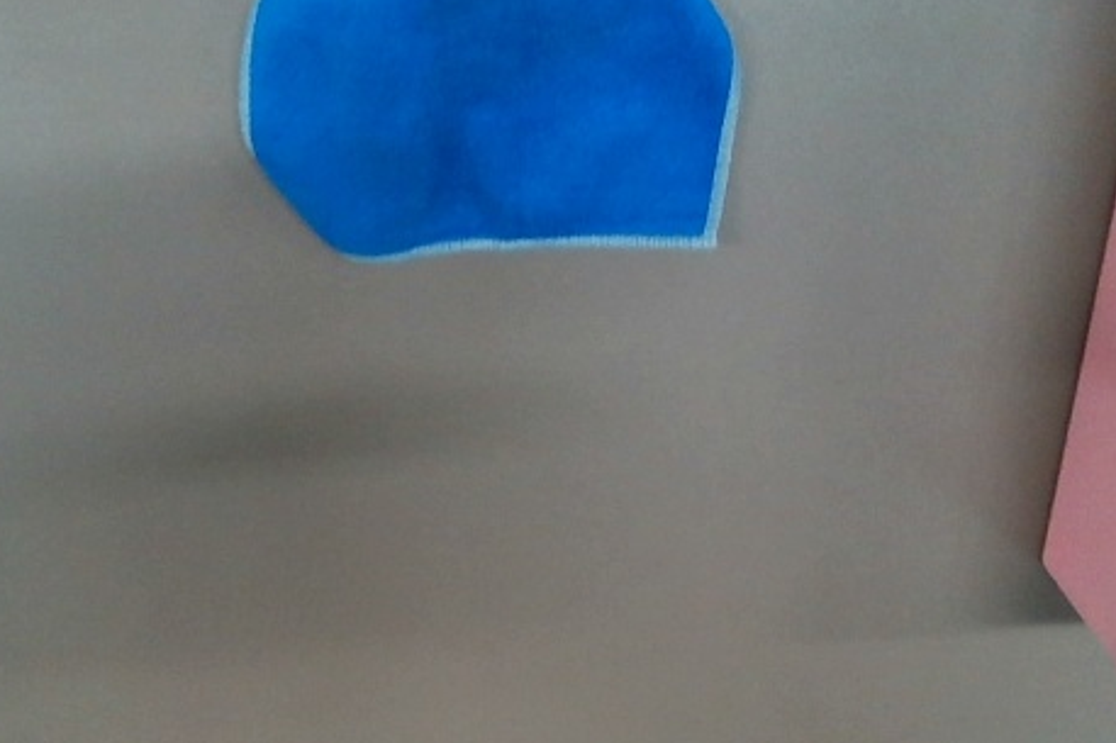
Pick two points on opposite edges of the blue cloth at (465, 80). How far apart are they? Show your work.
Actual size ≈ 21.9 cm
Edges: (244, 80), (737, 80)
Size in the image = 737 − 244 = 493 px
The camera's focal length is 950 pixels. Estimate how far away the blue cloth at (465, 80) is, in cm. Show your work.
Depth = focal length × actual size ÷ size in the image = 950 × 21.9 ÷ 493 = 42.2 cm
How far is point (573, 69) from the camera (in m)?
0.417
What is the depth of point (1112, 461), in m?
0.438
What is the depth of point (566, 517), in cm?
51.5
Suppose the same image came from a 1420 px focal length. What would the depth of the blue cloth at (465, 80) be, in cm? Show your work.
Depth = focal length × actual size ÷ size in the image = 1420 × 21.9 ÷ 493 = 63.1 cm
